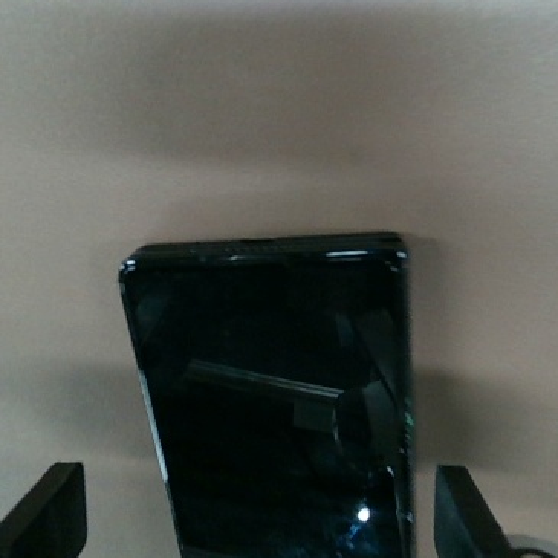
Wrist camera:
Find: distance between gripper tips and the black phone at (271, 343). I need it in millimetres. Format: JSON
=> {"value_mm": 46}
